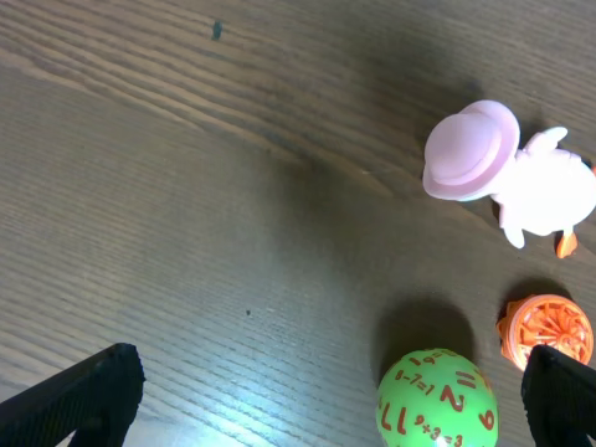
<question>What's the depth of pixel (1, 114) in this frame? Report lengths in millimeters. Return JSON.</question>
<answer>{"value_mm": 289}</answer>
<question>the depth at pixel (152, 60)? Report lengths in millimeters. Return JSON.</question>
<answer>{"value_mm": 291}</answer>
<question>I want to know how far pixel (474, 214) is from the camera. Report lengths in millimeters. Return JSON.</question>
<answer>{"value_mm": 269}</answer>
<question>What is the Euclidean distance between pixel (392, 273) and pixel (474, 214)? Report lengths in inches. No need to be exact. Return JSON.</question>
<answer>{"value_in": 3}</answer>
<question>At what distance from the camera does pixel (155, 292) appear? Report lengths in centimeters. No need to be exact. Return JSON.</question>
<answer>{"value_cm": 27}</answer>
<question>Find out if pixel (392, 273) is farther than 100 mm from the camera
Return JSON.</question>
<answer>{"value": true}</answer>
